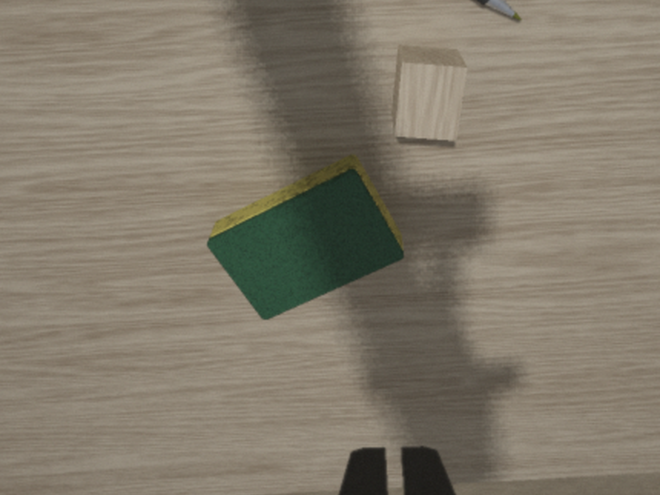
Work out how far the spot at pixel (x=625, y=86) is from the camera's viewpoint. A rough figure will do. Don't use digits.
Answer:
Thirty-nine centimetres.
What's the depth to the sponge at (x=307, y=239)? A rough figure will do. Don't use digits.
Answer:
Forty-one centimetres.
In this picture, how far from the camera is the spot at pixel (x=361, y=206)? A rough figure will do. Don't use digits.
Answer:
Forty centimetres.
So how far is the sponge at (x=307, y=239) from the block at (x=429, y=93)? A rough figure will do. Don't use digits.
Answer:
Twelve centimetres.
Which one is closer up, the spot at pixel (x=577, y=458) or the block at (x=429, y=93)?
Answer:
The block at (x=429, y=93).
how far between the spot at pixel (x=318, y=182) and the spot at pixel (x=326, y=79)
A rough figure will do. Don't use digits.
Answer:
Six centimetres.
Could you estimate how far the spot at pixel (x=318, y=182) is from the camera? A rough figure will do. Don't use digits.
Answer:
Forty centimetres.
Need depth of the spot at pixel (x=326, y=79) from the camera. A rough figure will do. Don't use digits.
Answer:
Thirty-nine centimetres.
